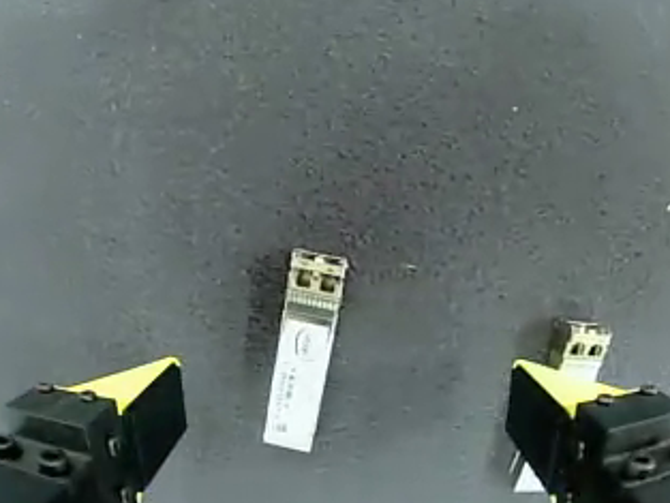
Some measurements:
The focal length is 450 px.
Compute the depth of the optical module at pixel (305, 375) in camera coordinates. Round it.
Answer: 11 cm from the camera.
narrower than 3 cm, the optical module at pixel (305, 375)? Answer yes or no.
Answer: yes
